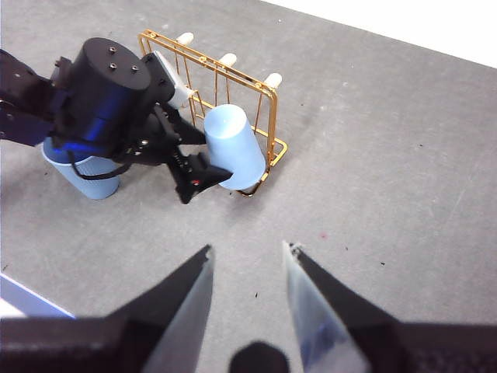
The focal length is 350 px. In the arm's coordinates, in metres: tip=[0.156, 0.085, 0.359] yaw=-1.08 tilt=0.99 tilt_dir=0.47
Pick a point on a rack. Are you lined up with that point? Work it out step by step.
Rack: at (226, 66)
Going straight down, the gripper lands: below the image
Gap right in the image ~ -0.030 m
Gap up in the image ~ 0.303 m
Image right, in the arm's axes = (cos(yaw), sin(yaw)) = (cos(-1.08), sin(-1.08)) = (0.471, -0.882)
Image up, in the arm's axes = (-sin(yaw), cos(yaw)) = (0.882, 0.471)
Move = gap right * image right + gap up * image up = -0.030 * (0.471, -0.882) + 0.303 * (0.882, 0.471) = (0.253, 0.169) m
Goal = tip + move = (0.156, 0.085) + (0.253, 0.169) = (0.409, 0.254) m
Distance to move = sqrt(0.253**2 + 0.169**2) = 0.304 m
Lined up (within 0.02 m)? 0.304 >= 0.02, so no
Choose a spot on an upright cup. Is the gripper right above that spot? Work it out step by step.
Upright cup: at (96, 188)
Going straight down, the gripper lands: below the image
Gap right in the image ~ -0.216 m
Gap up in the image ~ 0.233 m
Image right, in the arm's axes = (cos(yaw), sin(yaw)) = (cos(-1.08), sin(-1.08)) = (0.471, -0.882)
Image up, in the arm's axes = (-sin(yaw), cos(yaw)) = (0.882, 0.471)
Move = gap right * image right + gap up * image up = -0.216 * (0.471, -0.882) + 0.233 * (0.882, 0.471) = (0.104, 0.300) m
Goal = tip + move = (0.156, 0.085) + (0.104, 0.300) = (0.260, 0.385) m
Distance to move = sqrt(0.104**2 + 0.300**2) = 0.318 m
Lined up (within 0.02 m)? 0.318 >= 0.02, so no
